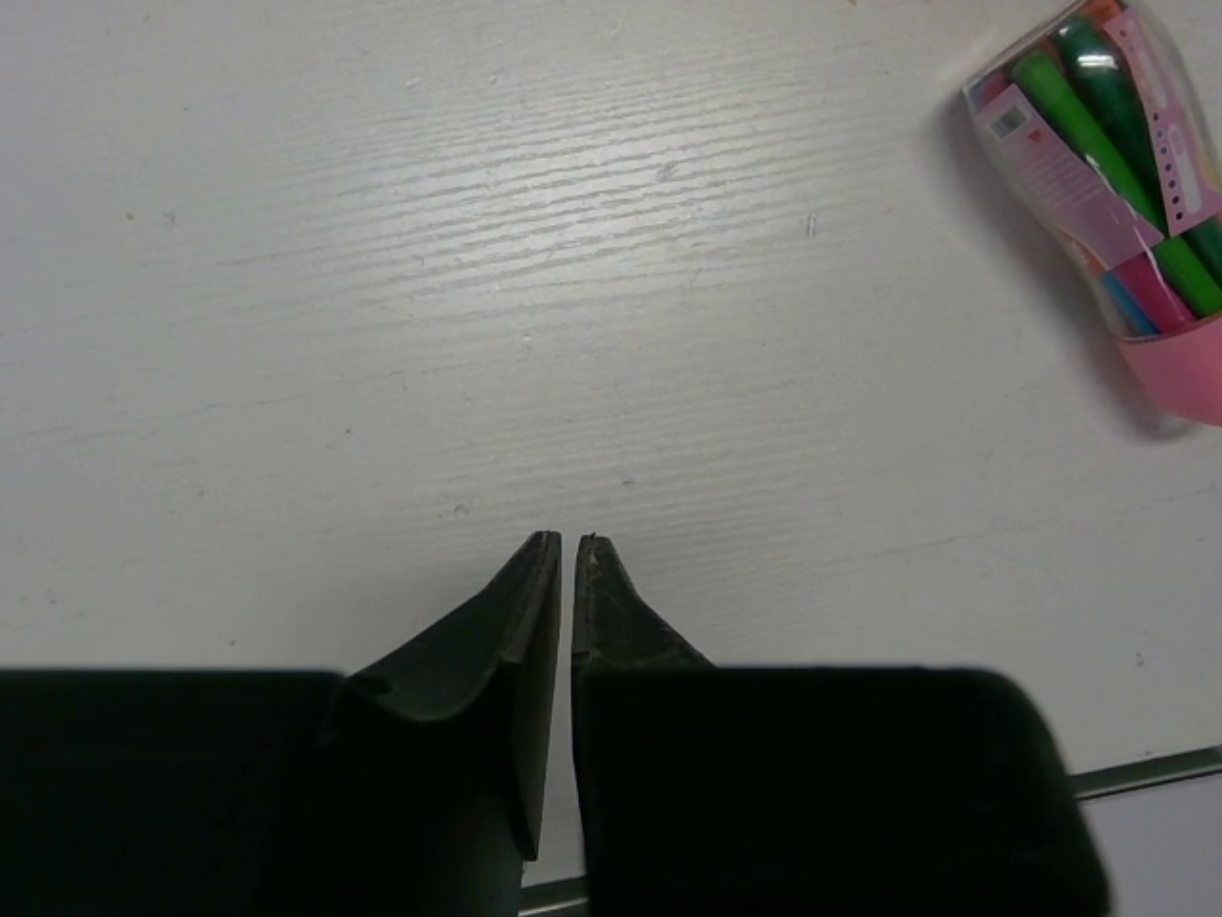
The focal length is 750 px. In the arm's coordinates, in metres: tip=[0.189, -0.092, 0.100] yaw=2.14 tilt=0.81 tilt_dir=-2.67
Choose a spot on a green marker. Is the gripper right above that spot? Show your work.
Green marker: at (1037, 75)
Going straight down, the gripper lands at: (555, 495)
Error right in the image: about 0.128 m
Error up in the image: about 0.116 m
Image right, in the arm's axes = (cos(yaw), sin(yaw)) = (cos(2.14), sin(2.14)) = (-0.539, 0.842)
Image up, in the arm's axes = (-sin(yaw), cos(yaw)) = (-0.842, -0.539)
Move = error right * image right + error up * image up = 0.128 * (-0.539, 0.842) + 0.116 * (-0.842, -0.539) = (-0.167, 0.045) m
Goal = tip + move = (0.189, -0.092) + (-0.167, 0.045) = (0.022, -0.047) m
Length of the move = sqrt((-0.167)^2 + 0.045^2) = 0.173 m
Lined up (within 0.02 m)? 0.173 >= 0.02, so no
